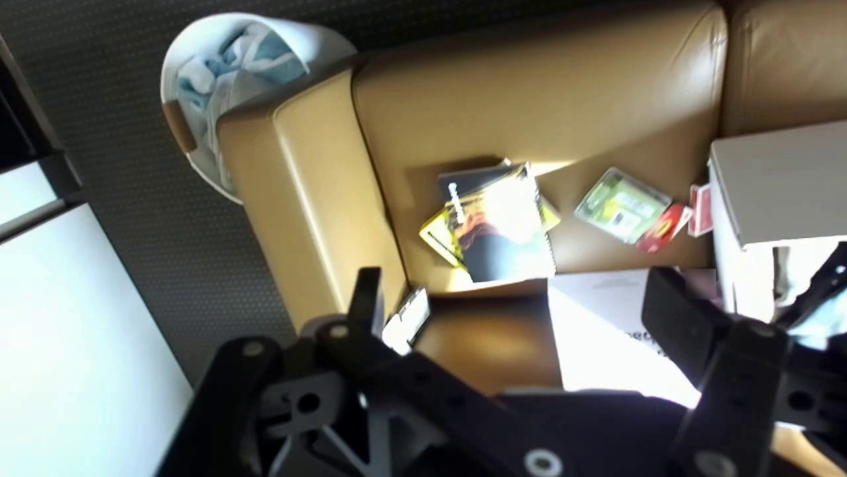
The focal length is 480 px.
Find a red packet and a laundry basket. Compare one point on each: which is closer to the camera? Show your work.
Red packet: pixel (664, 228), depth: about 78.9 cm
Laundry basket: pixel (325, 49), depth: about 102.2 cm
Comparison: 78.9 < 102.2
Answer: red packet
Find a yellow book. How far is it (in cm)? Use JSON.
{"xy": [439, 236], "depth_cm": 87.8}
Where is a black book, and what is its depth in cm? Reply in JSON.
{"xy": [499, 232], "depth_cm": 82.0}
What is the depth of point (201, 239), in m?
1.52
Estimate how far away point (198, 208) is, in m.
1.47
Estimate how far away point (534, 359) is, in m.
0.88
